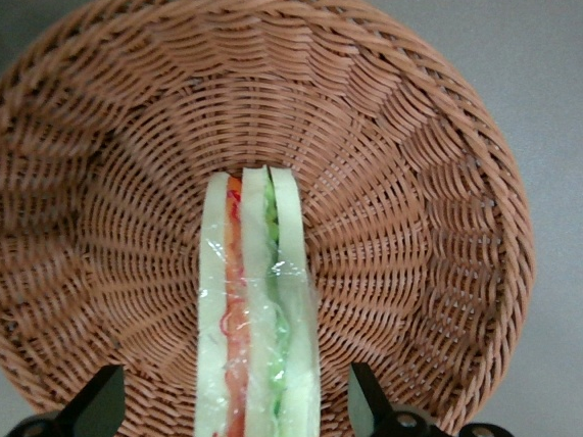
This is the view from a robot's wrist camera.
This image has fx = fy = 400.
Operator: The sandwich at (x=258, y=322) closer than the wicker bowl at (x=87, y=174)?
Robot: Yes
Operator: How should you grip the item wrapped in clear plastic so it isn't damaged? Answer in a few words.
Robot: Gently, without squashing it.
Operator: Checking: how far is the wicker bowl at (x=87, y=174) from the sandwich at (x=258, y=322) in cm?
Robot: 14.2 cm
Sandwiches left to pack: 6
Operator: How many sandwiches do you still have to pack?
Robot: There are 6 sandwiches left to pack.
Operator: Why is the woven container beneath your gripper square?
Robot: It isn't square; the woven container is round.
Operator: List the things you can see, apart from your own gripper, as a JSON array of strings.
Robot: ["wicker basket", "wrapped sandwich", "grey surface"]
